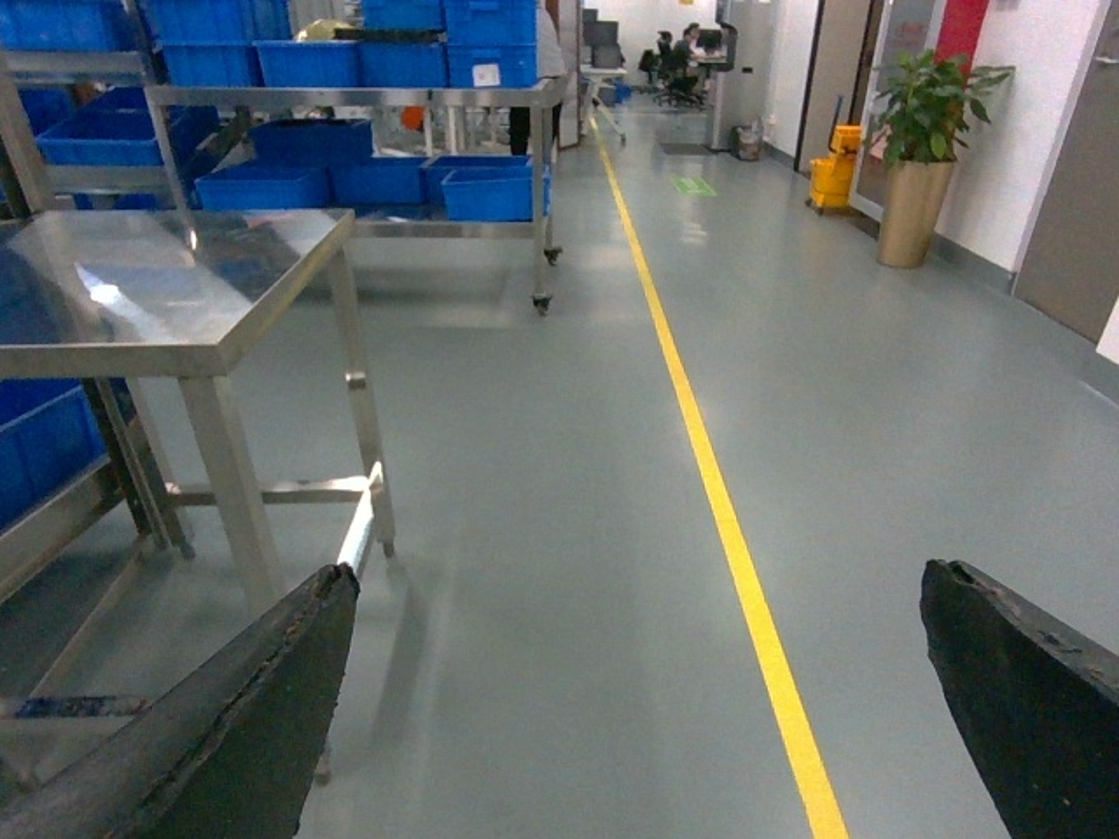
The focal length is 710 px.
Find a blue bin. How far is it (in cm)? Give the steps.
Pixel: (336, 62)
Endpoints: (261, 63), (357, 63)
Apparent size = 357 - 261 = 96 px
Real size ≈ 34.8 cm
Depth = focal length · real size / apparent size = 710 · 34.8 / 96 = 257.4 cm
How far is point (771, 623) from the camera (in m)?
1.475
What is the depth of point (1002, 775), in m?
0.086
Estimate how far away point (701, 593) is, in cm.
155.2
